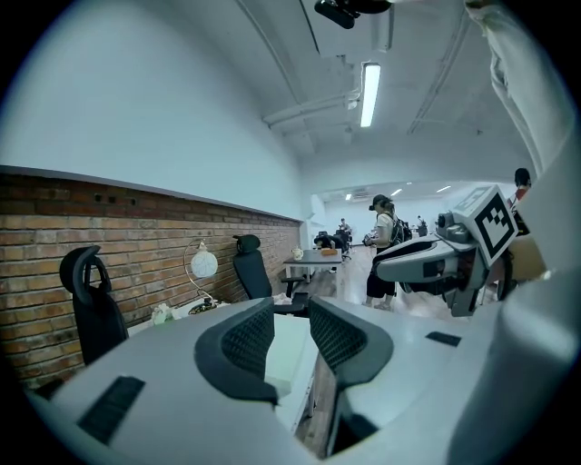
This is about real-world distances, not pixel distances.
<question>distance the point at (368, 125) and the point at (270, 151)
Roughly is fine.</question>
<answer>About 169 centimeters.</answer>
<question>What depth would a depth sensor at the camera report for the point at (368, 125)? Roughly is fine.</question>
<answer>About 176 centimeters.</answer>
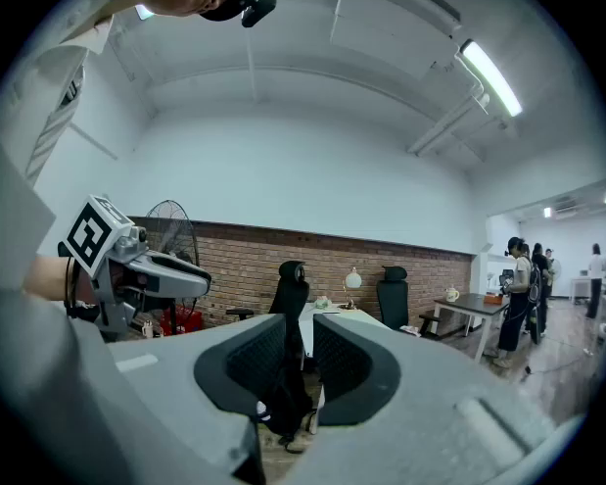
<question>distance the point at (300, 168) and the point at (173, 143)
Roughly is fine.</question>
<answer>About 161 centimeters.</answer>
<question>What depth would a depth sensor at the camera report for the point at (411, 168)? Roughly is fine.</question>
<answer>About 162 centimeters.</answer>
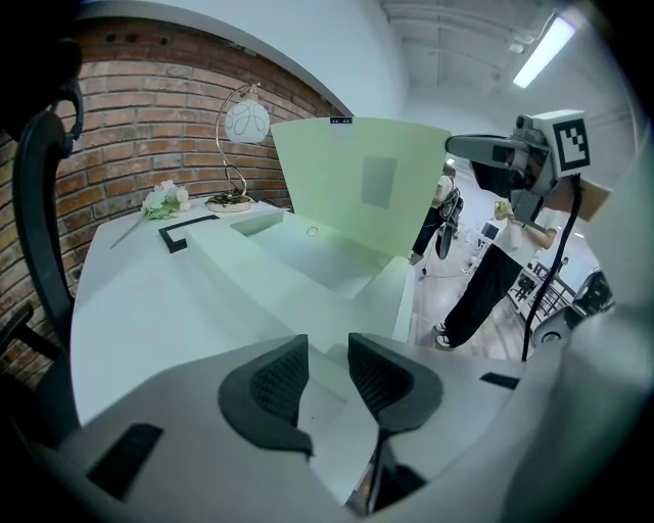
<question>distance the point at (293, 136) and the point at (412, 231)
Roughly is fine.</question>
<answer>About 28 centimeters.</answer>
<question>What depth would a depth sensor at the camera report for the point at (201, 270)? Roughly is fine.</question>
<answer>About 19 centimeters.</answer>
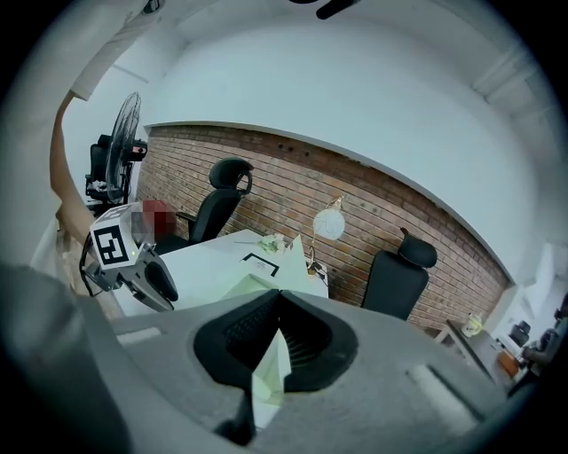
<question>distance the point at (352, 127) and the point at (253, 141)
Roughly is fine.</question>
<answer>About 67 centimeters.</answer>
<question>What depth would a depth sensor at the camera report for the point at (384, 257)? Roughly is fine.</question>
<answer>About 57 centimeters.</answer>
